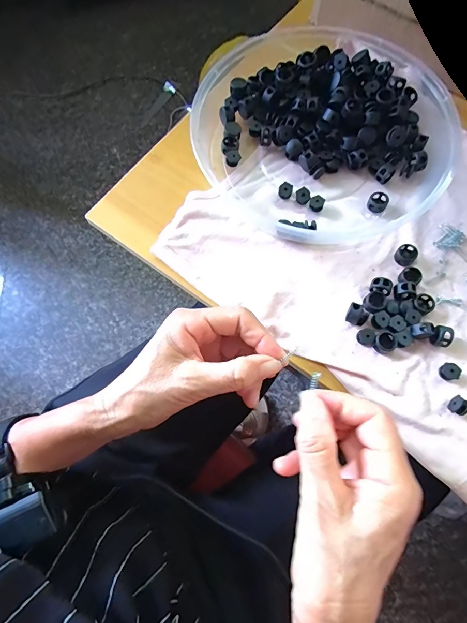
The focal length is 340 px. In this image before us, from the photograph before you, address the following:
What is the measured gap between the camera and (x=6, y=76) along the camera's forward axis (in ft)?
3.652

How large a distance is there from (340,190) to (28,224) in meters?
0.896

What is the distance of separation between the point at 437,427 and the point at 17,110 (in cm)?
137.0

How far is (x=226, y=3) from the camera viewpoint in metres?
1.128

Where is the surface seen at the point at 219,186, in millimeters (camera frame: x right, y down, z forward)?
(-14, -118, 336)

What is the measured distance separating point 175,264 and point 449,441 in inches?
10.35

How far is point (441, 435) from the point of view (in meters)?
0.256

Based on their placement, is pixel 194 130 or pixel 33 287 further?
pixel 33 287

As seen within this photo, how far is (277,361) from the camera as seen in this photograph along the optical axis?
0.744 feet

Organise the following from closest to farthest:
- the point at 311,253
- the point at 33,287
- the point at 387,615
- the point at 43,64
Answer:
the point at 311,253 → the point at 387,615 → the point at 33,287 → the point at 43,64

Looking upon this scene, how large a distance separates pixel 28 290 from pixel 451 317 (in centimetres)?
91.6

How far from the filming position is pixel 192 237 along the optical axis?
31.2 cm

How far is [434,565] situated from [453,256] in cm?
72.7

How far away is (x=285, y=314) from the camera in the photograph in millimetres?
290

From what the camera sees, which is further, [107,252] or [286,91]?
[107,252]

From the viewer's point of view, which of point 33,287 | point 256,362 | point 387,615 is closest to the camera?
point 256,362

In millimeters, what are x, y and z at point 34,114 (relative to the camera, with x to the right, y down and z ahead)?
(-596, -585, 1052)

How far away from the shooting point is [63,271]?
88.9 centimetres

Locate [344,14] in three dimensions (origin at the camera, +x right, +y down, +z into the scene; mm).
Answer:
(116, -310, 385)

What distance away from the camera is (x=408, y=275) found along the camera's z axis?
0.981 ft

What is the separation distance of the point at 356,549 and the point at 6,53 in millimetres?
1438

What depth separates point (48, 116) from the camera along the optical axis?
1.048 meters

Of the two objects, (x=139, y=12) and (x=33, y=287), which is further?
(x=139, y=12)
